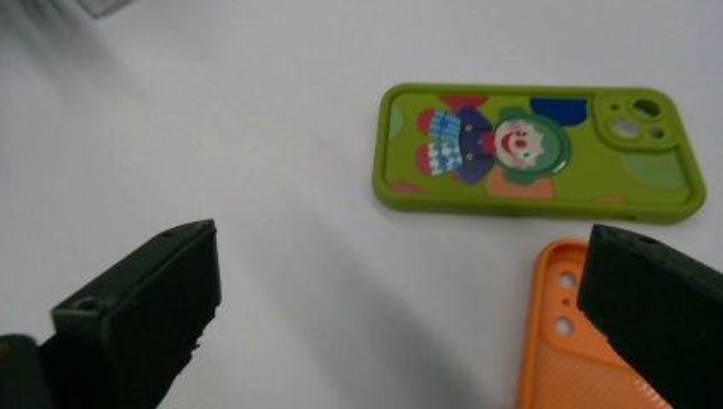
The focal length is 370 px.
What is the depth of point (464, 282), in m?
0.168
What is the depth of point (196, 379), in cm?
16.1
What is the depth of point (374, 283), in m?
0.172
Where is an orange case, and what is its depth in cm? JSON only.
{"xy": [575, 375], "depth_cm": 14.5}
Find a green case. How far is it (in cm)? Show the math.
Position in the image: (493, 149)
Edges: (377, 142), (693, 157)
Size in the image = √((693 - 377)² + (157 - 142)²) = 316 px
Physical size ≈ 15.0 cm
Depth = focal length · physical size / size in the image = 370 · 15.0 / 316 = 17.6 cm
